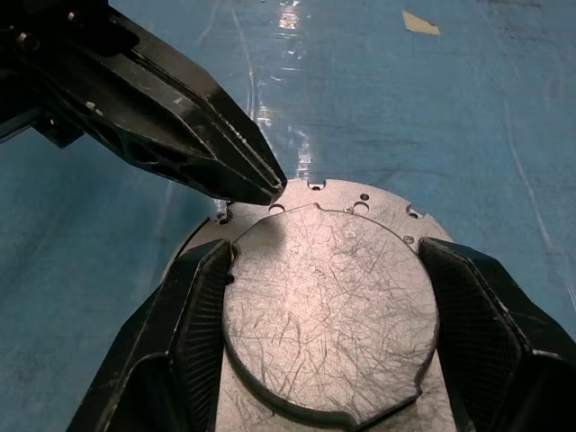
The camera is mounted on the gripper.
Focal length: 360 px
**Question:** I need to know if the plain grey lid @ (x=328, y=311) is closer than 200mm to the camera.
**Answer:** yes

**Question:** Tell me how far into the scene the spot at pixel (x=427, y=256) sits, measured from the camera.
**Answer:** roughly 94mm

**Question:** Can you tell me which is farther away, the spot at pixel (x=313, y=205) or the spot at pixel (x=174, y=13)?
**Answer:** the spot at pixel (x=174, y=13)

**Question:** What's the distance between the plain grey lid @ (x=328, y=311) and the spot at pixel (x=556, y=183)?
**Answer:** roughly 165mm

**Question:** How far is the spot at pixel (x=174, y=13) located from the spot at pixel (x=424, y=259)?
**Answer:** roughly 231mm

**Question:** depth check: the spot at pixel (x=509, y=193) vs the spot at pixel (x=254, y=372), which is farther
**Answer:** the spot at pixel (x=509, y=193)

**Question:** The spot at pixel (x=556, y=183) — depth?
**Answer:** roughly 178mm

